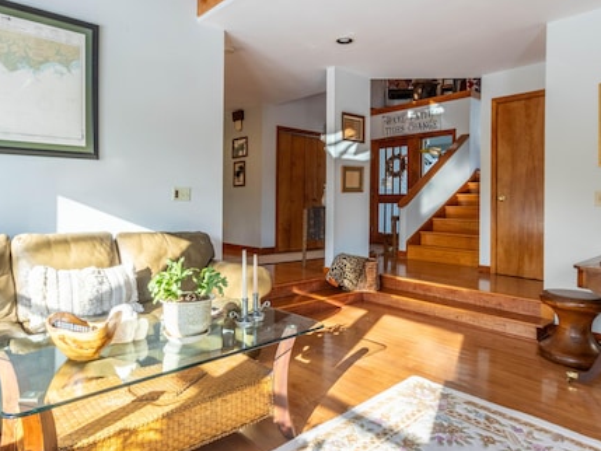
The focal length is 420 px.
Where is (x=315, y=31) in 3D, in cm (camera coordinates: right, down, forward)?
(14, -173, 365)

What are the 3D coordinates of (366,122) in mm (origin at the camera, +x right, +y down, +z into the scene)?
(812, -1277, 5128)

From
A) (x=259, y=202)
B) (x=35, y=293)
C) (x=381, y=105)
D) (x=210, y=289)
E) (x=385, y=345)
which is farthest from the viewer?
(x=381, y=105)

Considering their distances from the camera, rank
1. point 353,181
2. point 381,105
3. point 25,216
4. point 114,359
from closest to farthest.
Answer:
1. point 114,359
2. point 25,216
3. point 353,181
4. point 381,105

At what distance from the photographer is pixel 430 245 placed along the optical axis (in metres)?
6.21

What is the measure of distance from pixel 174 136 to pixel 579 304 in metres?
3.18

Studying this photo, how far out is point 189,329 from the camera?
1.79 metres

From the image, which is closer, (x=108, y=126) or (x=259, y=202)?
(x=108, y=126)

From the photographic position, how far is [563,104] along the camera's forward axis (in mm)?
3400

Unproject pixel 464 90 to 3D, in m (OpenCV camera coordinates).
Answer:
(2.81, -2.33, 7.09)

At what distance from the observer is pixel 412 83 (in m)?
8.41

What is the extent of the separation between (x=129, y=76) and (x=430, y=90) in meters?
6.45

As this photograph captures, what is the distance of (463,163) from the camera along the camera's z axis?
648 cm

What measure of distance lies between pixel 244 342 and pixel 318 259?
4.56 m

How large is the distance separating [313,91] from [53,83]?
3708 mm

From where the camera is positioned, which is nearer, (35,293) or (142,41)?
(35,293)

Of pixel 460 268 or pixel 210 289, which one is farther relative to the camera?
pixel 460 268

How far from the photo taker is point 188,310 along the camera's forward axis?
1.78 meters

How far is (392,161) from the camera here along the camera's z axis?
768 cm

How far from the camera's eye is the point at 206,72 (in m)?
3.59

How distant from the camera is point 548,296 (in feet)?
9.47

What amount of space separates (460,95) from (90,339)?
659cm

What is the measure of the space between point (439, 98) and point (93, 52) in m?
5.53
